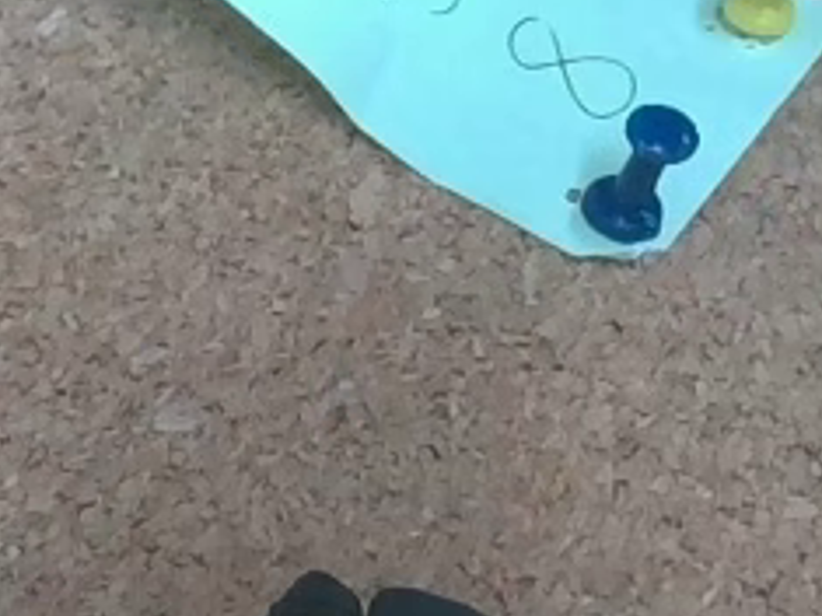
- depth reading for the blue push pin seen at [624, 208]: 133 millimetres
